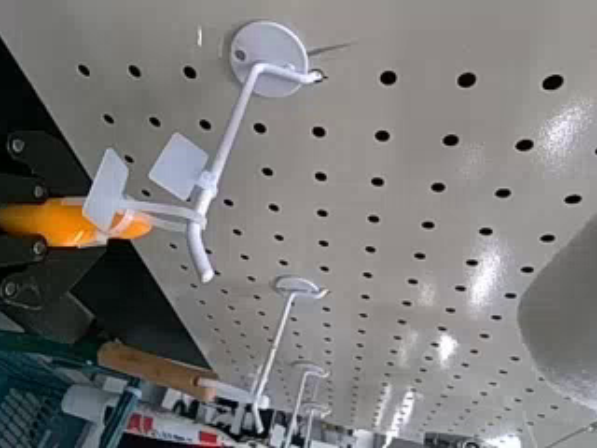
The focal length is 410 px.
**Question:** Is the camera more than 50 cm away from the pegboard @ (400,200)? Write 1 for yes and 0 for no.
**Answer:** 0

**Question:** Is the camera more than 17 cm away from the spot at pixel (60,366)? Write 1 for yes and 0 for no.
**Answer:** 1

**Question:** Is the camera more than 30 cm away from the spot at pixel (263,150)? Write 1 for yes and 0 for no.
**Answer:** 0

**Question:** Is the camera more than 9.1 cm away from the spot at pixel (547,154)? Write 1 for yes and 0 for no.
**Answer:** 1

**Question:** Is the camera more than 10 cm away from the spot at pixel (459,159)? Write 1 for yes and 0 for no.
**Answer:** 1

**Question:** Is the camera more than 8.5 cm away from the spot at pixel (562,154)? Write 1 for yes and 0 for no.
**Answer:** 1

